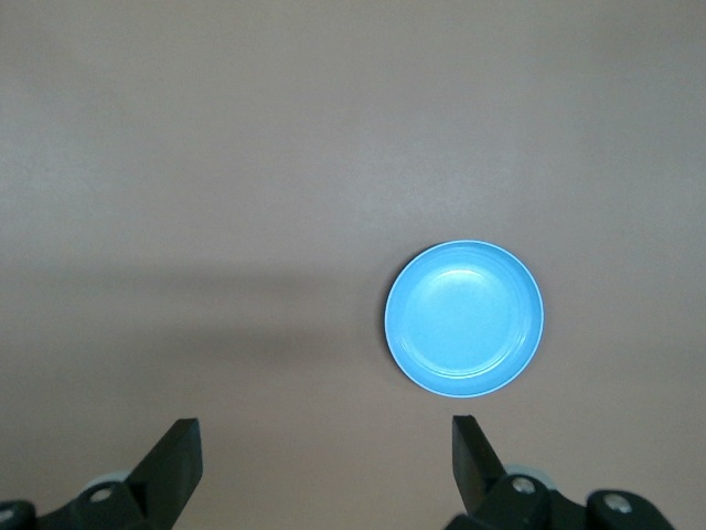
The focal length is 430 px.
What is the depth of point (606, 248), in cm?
54.2
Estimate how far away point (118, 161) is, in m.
0.52
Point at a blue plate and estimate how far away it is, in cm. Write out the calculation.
Pixel: (464, 311)
Opposite edges: (385, 319), (543, 319)
Span in pixels = 543 − 385 = 158 px
Real span ≈ 19.6 cm
Depth = focal length × real span ÷ span in pixels = 430 × 19.6 ÷ 158 = 53.3 cm
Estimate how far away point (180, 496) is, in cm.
13.0
